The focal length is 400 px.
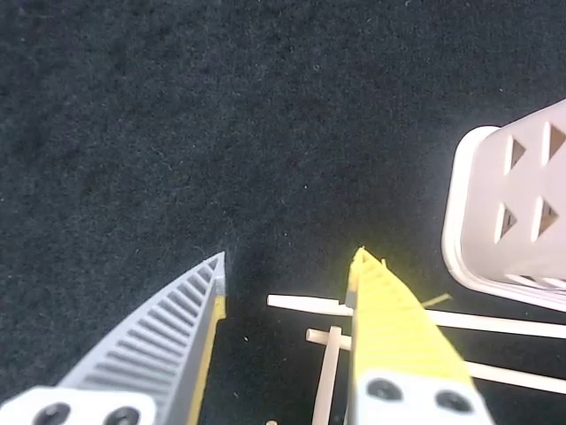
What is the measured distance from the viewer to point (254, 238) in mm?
155

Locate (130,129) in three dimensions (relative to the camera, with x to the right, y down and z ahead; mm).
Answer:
(-54, -29, 151)

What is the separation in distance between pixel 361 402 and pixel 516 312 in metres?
0.13

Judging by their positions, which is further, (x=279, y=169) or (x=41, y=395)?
(x=279, y=169)

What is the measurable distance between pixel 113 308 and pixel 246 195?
6.2 centimetres

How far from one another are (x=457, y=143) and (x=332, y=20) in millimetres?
77

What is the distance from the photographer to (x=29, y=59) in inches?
5.80

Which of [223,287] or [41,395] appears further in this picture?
[223,287]

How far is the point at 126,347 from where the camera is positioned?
89mm

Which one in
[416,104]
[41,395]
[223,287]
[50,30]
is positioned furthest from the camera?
[416,104]

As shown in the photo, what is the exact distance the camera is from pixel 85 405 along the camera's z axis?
0.07 m

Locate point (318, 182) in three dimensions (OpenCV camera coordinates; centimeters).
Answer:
(1.8, -1.0, 16.3)

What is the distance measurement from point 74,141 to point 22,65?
3.4 centimetres

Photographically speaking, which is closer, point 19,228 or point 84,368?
point 84,368

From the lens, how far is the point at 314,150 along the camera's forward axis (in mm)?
165

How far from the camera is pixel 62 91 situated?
0.15 meters

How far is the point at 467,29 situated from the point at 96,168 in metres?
0.17

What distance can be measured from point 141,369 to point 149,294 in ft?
0.21

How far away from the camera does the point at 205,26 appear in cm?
16.3

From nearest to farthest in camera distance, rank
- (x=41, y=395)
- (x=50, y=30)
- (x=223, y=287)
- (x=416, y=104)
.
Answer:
1. (x=41, y=395)
2. (x=223, y=287)
3. (x=50, y=30)
4. (x=416, y=104)

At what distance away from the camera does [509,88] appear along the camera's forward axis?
0.19m

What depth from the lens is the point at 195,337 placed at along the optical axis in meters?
0.09

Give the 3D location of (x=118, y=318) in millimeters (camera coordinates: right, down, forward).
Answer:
(-54, 39, 141)
